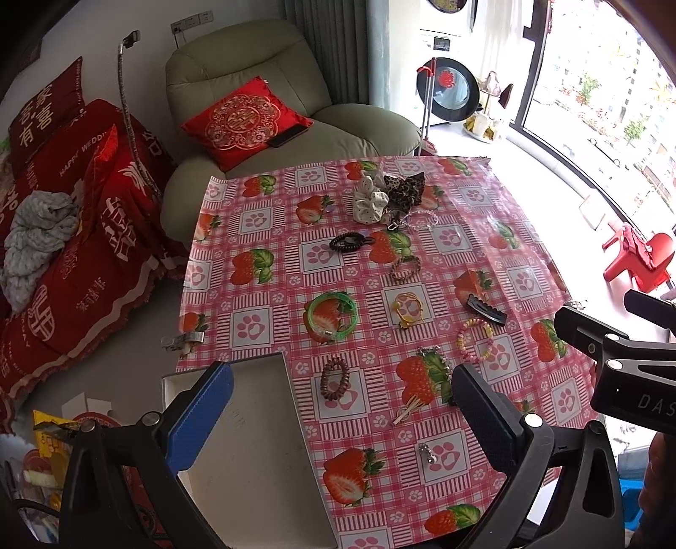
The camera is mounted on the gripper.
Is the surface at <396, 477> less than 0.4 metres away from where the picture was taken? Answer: Yes
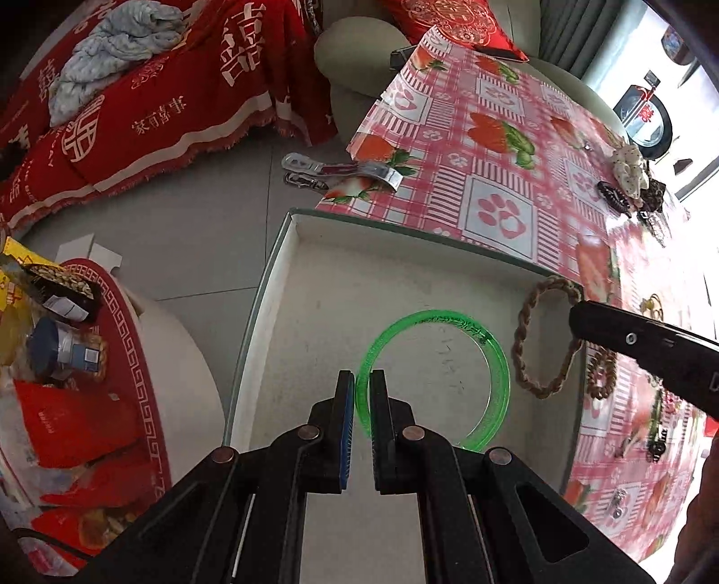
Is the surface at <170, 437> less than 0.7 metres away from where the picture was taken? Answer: Yes
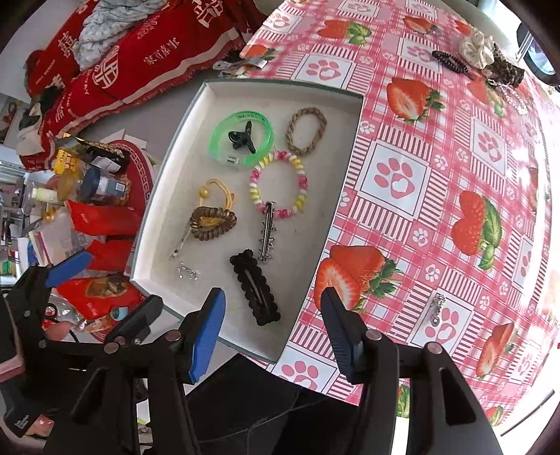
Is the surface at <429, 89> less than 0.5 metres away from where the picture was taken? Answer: Yes
